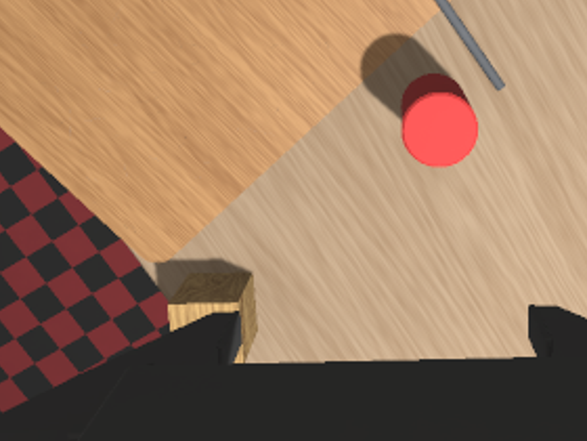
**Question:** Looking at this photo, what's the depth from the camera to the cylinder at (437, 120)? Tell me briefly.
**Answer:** That's 12 in.

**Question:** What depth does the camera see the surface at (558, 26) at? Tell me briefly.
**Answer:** Approximately 13 in.

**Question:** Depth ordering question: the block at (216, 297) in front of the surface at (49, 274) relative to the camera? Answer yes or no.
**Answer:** yes

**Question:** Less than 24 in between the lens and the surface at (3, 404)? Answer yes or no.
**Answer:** no

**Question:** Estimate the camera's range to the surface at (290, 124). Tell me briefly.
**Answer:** 15 in, roughly.

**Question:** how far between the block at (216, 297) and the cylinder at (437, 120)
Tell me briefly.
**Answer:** Somewhere around 6 in.

